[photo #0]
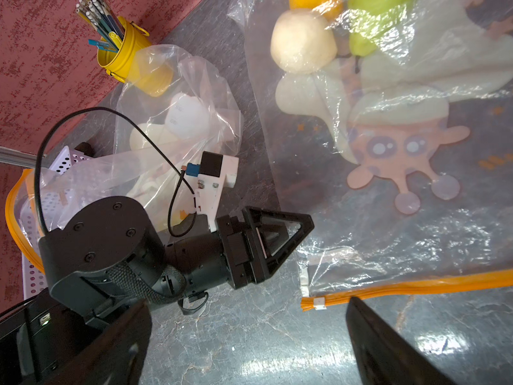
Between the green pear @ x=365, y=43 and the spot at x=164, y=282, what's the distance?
36.5 cm
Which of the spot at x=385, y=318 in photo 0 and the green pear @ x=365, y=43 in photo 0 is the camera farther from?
the green pear @ x=365, y=43 in photo 0
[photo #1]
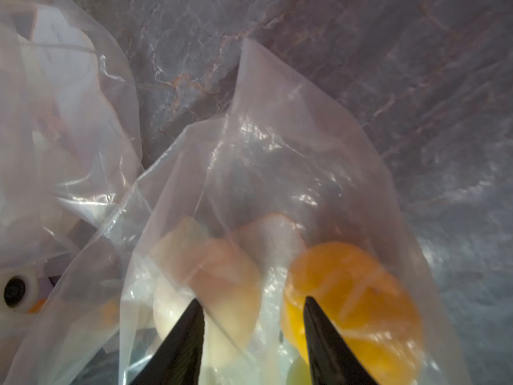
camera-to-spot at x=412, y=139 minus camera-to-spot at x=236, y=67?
-2.5 cm
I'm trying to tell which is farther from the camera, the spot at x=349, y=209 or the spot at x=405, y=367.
the spot at x=349, y=209
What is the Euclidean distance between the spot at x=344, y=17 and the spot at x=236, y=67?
7.1 cm
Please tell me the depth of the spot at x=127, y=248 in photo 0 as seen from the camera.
14.2 cm
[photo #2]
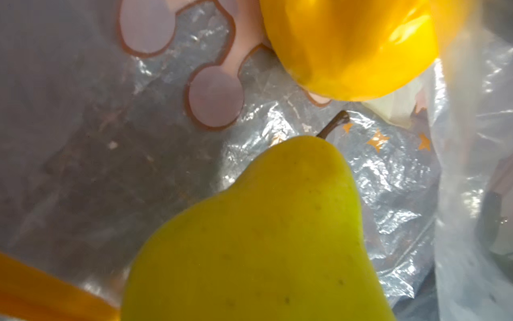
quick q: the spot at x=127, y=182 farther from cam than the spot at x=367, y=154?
no
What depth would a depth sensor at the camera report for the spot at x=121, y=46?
9.8 cm
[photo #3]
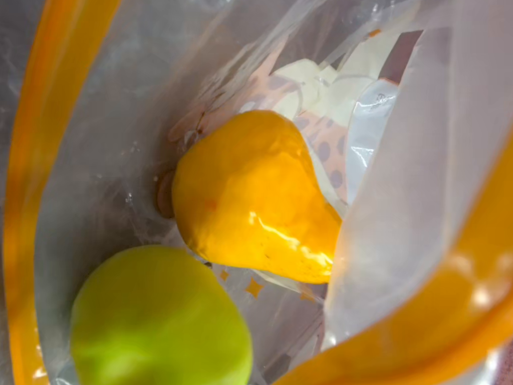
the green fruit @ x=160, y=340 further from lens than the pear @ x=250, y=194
no
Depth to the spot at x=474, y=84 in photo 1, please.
11.1 cm
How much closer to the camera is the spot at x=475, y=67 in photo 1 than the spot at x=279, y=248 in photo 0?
12.2 cm
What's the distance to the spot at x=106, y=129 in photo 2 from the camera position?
10.0 cm
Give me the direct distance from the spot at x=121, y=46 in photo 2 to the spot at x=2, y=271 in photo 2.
8.1 cm
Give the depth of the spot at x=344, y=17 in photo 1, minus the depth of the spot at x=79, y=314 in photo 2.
2.1 cm
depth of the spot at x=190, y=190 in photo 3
14.9 cm
